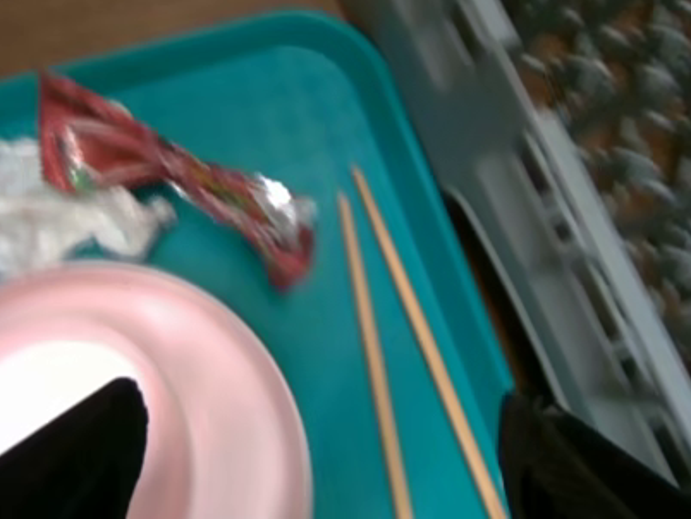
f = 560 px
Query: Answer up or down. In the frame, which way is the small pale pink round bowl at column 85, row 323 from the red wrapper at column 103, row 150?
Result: Down.
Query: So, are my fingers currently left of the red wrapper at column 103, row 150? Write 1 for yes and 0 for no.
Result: 0
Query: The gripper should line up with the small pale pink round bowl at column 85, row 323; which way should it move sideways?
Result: Left.
